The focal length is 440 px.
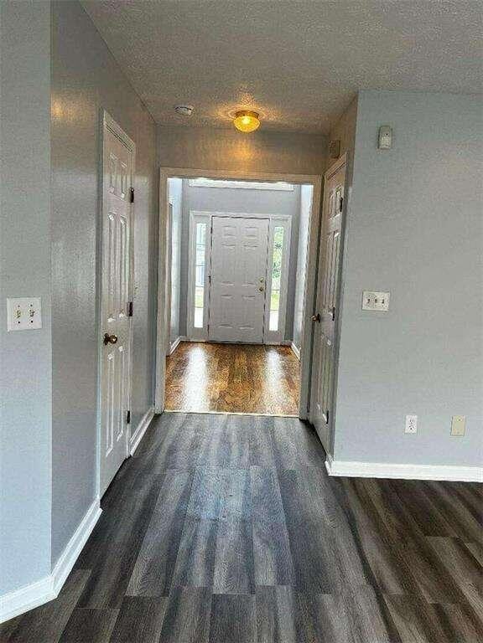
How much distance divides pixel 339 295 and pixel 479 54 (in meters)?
1.42

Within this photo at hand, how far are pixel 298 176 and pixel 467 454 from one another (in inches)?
92.1

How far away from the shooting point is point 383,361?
2.72 m

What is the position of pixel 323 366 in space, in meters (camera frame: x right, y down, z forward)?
(0.62, 0.34, 3.35)

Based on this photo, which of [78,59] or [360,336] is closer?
[78,59]

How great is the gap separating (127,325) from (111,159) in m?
1.01

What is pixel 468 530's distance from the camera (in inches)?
89.4

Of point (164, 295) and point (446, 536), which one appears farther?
point (164, 295)

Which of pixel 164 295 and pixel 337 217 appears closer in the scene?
pixel 337 217

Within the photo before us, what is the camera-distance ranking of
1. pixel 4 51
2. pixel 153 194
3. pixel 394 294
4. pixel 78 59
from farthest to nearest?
pixel 153 194 > pixel 394 294 > pixel 78 59 > pixel 4 51

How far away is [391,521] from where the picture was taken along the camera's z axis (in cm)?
233

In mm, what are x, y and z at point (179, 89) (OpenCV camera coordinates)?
(-377, -1404, 2645)

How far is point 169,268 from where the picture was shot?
527cm

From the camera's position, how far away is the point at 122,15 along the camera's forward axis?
1.87 metres

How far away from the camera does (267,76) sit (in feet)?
7.85

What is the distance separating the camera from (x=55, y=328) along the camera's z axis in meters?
1.63

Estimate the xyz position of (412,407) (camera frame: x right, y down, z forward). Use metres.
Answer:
(1.07, 0.54, 2.76)

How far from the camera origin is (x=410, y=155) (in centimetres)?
258

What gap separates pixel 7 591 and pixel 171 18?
2.36 m

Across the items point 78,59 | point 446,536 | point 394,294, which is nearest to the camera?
point 78,59

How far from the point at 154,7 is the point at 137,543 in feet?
7.70

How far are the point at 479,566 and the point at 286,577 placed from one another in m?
0.90

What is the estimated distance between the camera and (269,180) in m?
3.50
